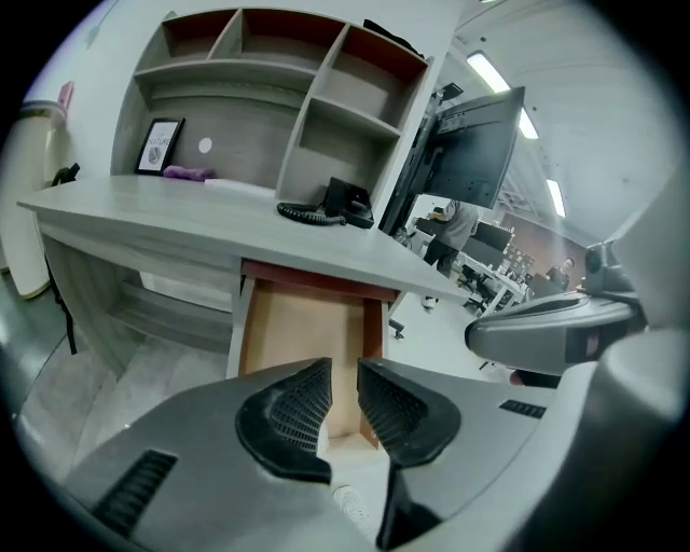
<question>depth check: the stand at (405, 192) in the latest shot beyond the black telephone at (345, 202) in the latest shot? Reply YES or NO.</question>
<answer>YES</answer>
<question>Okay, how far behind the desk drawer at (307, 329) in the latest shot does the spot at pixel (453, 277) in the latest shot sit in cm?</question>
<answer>236.3 centimeters</answer>
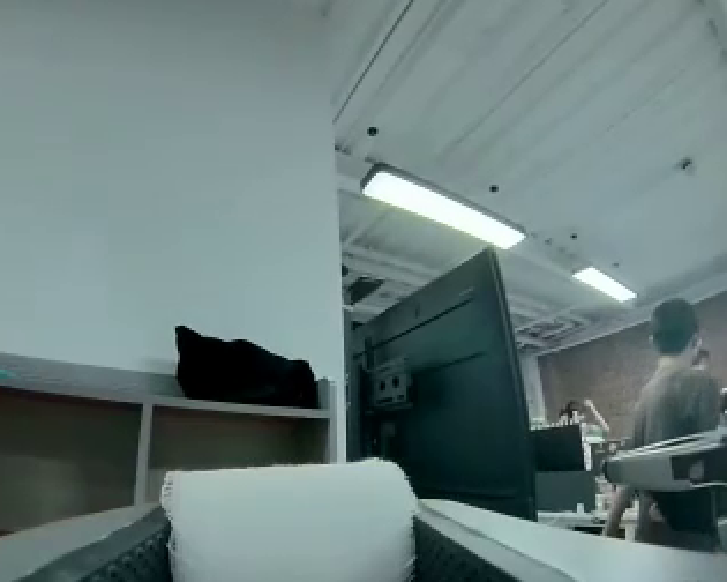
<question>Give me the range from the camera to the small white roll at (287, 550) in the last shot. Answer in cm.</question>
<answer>8.1 centimeters</answer>
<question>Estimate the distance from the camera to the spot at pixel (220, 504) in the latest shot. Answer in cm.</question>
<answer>8.3 centimeters</answer>
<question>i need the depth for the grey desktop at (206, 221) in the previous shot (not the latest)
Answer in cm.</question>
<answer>11.6 centimeters</answer>
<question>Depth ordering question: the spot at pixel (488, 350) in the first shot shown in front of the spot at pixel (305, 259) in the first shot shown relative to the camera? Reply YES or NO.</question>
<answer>YES</answer>
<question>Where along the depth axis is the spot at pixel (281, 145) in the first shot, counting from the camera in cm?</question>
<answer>40.3 centimeters</answer>
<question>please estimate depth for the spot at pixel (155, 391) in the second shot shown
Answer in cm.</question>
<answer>46.1 centimeters</answer>
